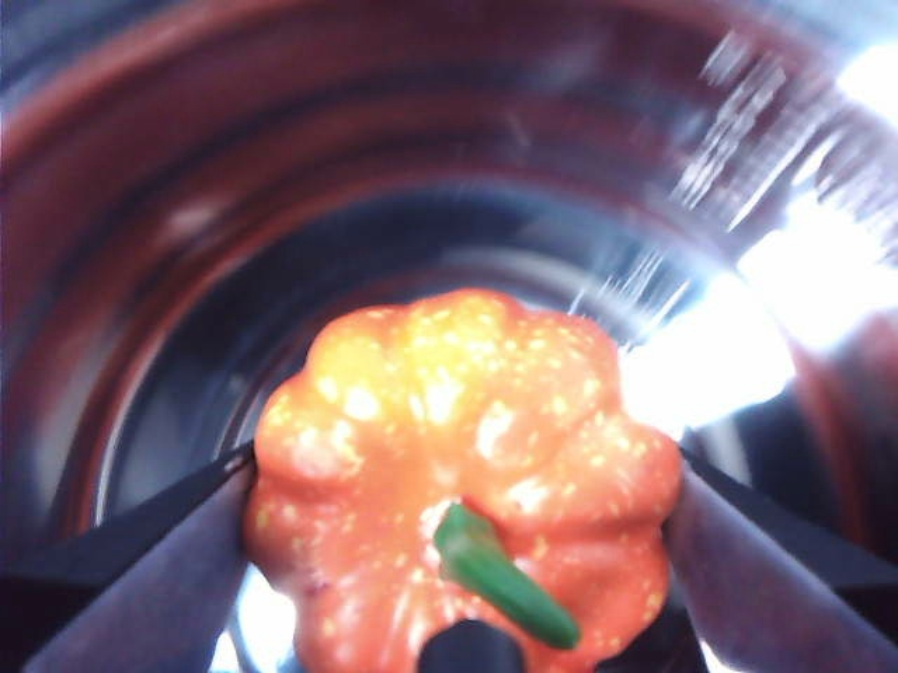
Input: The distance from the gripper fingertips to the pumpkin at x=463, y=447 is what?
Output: 3.1 cm
